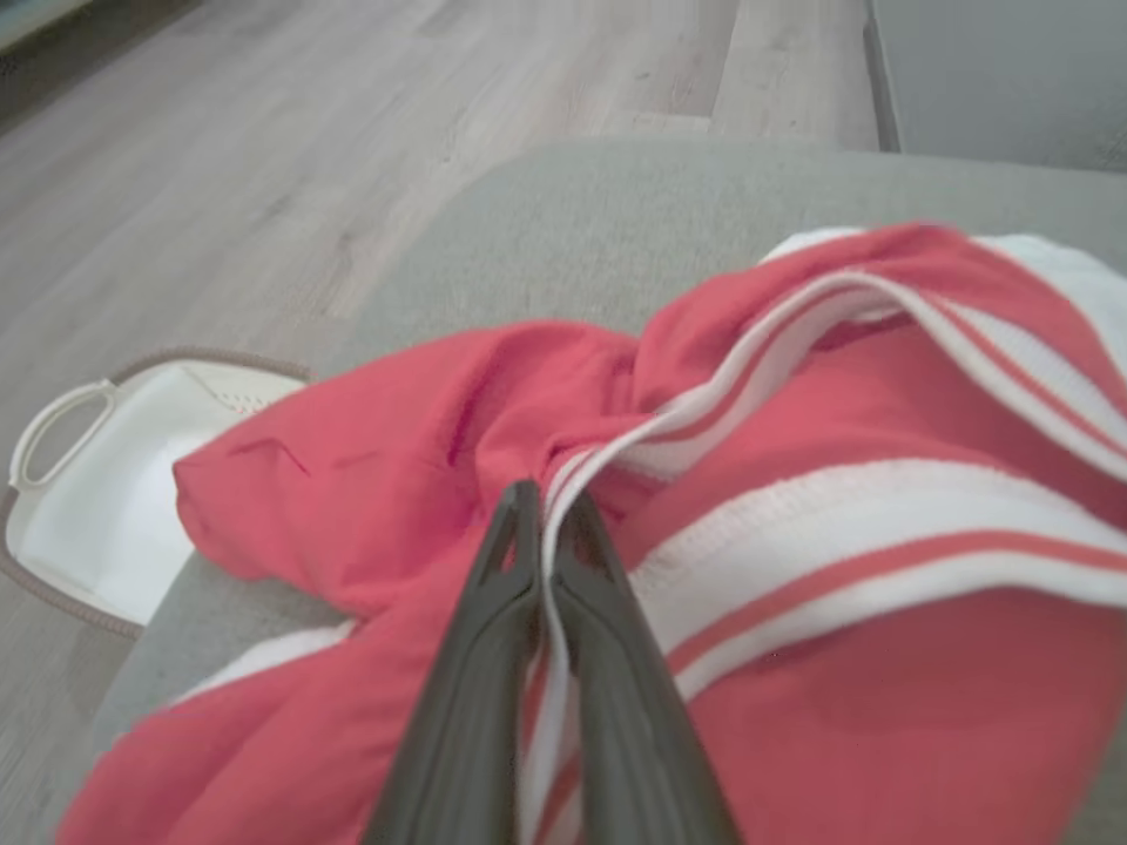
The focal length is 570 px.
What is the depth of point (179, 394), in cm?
53.8
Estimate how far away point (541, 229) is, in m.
0.232
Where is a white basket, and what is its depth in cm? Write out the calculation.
Location: (99, 492)
Edge pixels: (40, 598), (199, 350)
Apparent span = √((199 - 40)² + (598 - 350)²) = 295 px
Physical span ≈ 23.6 cm
Distance = focal length · physical span / apparent span = 570 · 23.6 / 295 = 45.6 cm
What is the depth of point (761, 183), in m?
0.227
